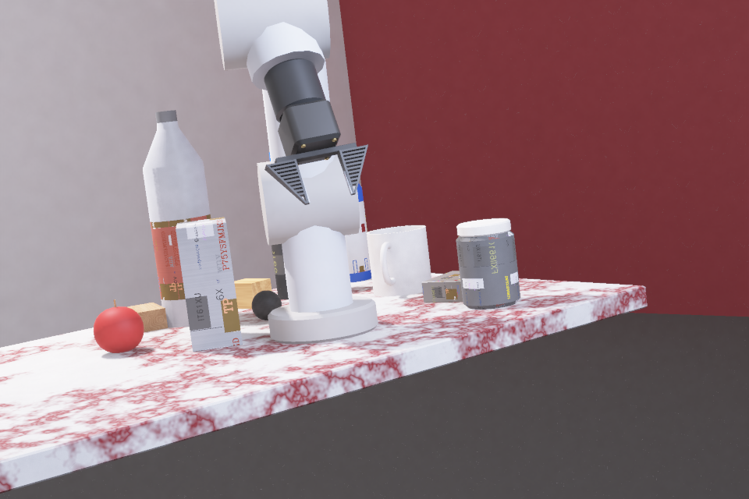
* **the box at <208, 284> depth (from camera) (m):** 1.49
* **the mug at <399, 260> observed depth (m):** 1.75
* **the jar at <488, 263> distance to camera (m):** 1.54
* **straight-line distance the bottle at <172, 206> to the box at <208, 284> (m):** 0.23
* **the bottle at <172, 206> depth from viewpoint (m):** 1.69
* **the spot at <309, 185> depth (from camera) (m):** 1.46
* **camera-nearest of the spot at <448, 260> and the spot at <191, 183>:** spot at <191, 183>
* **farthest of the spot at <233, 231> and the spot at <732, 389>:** spot at <233, 231>
